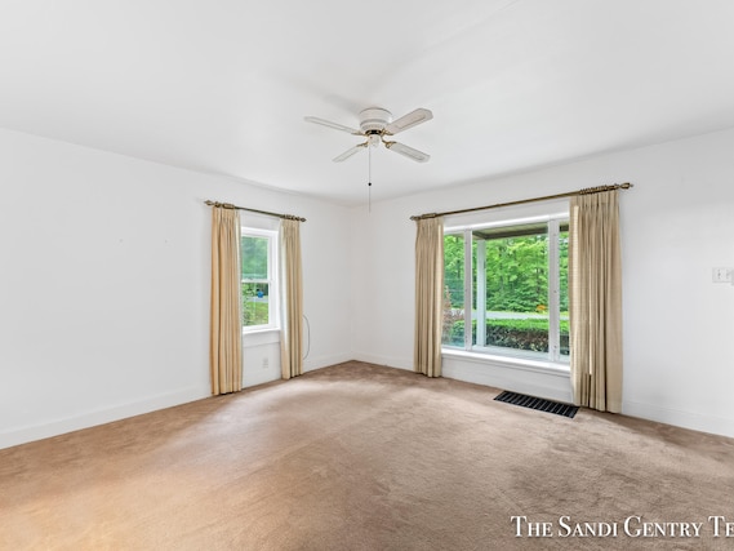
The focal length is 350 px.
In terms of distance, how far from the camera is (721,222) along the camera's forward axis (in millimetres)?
2981

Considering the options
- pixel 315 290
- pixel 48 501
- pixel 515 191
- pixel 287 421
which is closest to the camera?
pixel 48 501

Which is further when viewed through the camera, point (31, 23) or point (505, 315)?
point (505, 315)

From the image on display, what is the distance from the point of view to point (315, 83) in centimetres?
225

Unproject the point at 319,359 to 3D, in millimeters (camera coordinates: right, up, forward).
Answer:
(-744, -1317, 5523)

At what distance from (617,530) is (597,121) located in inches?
111

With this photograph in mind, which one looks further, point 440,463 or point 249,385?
point 249,385

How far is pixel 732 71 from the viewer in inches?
83.6

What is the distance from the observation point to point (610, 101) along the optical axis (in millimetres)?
2474

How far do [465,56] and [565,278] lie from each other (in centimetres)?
296

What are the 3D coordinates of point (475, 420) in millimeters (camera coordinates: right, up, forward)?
(1049, -1394, 3371)

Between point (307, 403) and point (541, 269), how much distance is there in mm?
3177

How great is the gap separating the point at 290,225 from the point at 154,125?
232 cm

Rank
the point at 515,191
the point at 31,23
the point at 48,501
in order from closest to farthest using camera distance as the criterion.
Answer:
the point at 31,23, the point at 48,501, the point at 515,191

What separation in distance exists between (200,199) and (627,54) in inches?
162

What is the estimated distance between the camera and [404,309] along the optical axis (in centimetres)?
538

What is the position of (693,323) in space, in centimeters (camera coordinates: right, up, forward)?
(295, -43, 312)

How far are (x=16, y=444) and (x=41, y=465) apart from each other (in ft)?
1.99

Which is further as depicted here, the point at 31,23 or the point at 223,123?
the point at 223,123

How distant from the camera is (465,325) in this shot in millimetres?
4880

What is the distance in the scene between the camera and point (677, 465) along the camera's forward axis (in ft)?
8.20

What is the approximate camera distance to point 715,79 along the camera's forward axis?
2.21m

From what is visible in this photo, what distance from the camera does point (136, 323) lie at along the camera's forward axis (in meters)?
3.66
